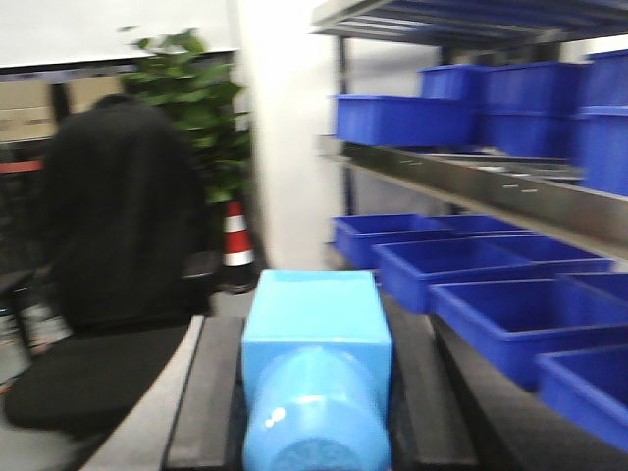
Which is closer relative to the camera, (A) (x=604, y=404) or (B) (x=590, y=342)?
(A) (x=604, y=404)

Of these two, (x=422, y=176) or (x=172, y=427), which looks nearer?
(x=172, y=427)

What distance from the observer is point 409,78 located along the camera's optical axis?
2.447 meters

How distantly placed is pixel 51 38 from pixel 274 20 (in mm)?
1930

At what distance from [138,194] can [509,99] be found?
53.23 inches

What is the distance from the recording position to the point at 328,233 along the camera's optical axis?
2.429 m

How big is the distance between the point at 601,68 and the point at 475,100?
3.229 ft

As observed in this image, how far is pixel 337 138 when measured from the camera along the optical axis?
1.924m

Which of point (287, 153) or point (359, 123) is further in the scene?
point (287, 153)

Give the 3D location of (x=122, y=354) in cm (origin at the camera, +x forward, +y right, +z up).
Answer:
(145.5, -58.2, -39.9)

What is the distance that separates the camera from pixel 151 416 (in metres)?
0.080

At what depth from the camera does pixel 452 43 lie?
2.229m

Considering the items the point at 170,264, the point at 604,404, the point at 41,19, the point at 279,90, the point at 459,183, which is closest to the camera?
the point at 604,404

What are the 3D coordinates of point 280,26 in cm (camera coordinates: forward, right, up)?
(220.2, -17.1, 87.1)

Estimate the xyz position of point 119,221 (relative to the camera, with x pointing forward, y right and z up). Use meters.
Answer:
(1.602, -0.651, -0.003)

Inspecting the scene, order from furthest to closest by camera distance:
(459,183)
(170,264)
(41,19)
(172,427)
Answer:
(41,19)
(170,264)
(459,183)
(172,427)

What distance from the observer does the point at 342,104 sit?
1.890m

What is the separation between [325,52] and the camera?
2.231 metres

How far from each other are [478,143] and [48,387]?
1.621 m

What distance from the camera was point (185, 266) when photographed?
1544mm

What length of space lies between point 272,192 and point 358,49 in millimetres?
783

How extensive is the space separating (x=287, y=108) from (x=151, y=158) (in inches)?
32.89

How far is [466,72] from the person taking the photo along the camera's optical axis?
191.0cm
